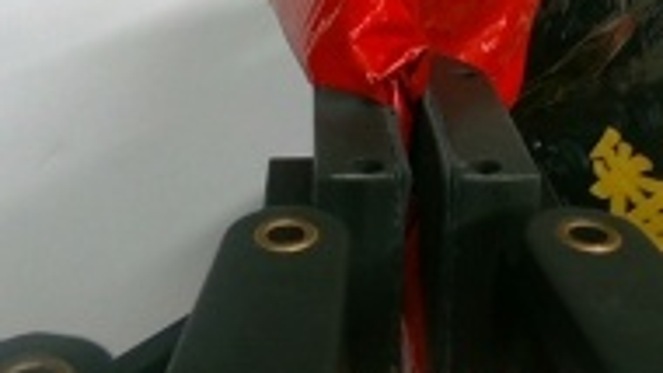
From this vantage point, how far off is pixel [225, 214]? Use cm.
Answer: 15.1
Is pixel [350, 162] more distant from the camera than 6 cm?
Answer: yep
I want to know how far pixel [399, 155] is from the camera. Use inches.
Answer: 3.4
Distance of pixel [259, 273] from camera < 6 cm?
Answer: nope
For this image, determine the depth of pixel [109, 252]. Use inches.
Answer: 5.5
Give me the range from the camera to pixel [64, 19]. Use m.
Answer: 0.154
